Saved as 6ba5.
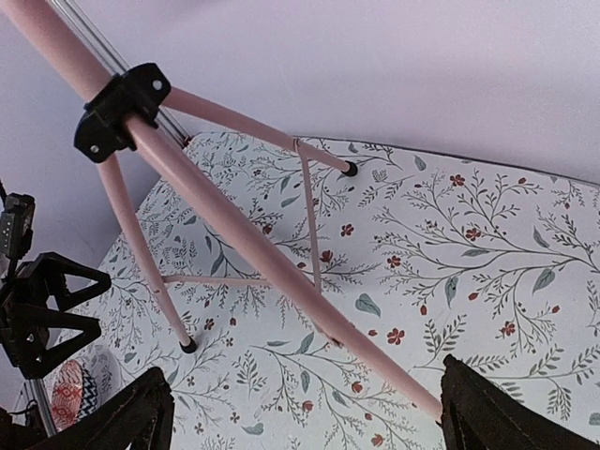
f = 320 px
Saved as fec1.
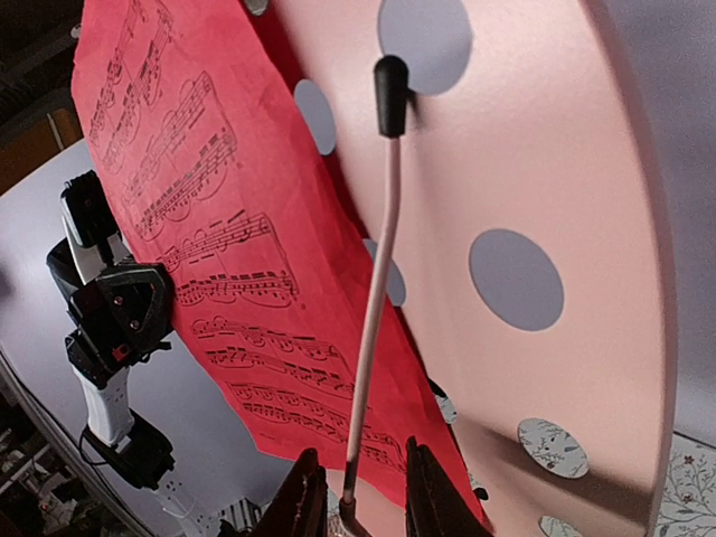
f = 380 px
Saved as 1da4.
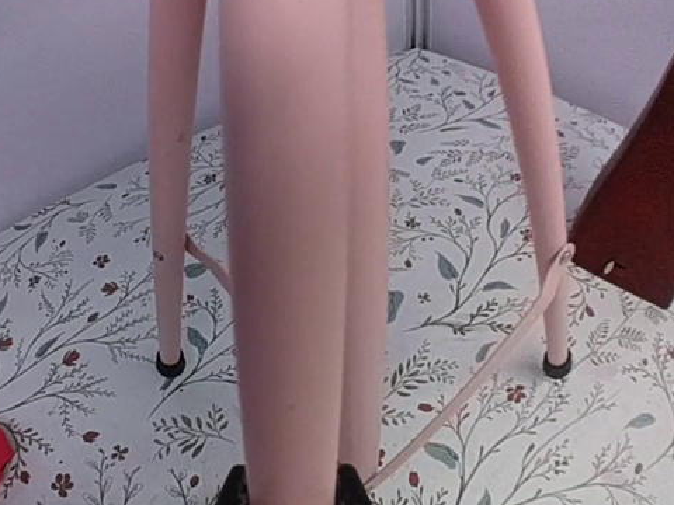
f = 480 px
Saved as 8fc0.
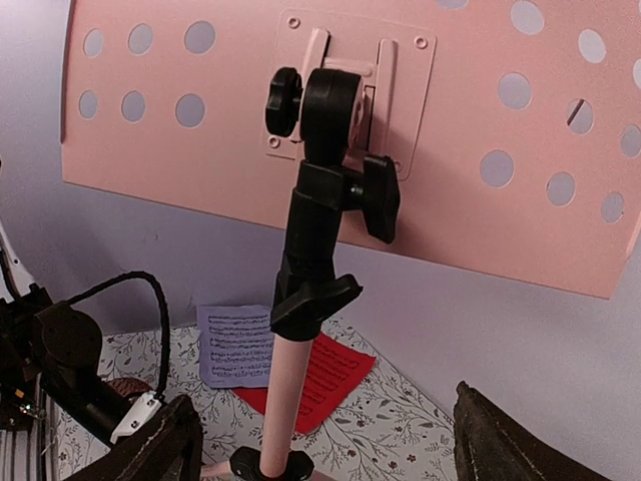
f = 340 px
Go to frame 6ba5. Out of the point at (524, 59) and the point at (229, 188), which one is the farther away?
the point at (229, 188)
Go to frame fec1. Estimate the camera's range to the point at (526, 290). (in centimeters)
roughly 6.2 cm
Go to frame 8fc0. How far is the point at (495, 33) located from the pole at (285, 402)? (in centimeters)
roughly 22.2 cm
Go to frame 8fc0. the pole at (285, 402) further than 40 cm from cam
no
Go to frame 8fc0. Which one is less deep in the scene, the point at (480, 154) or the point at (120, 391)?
the point at (480, 154)
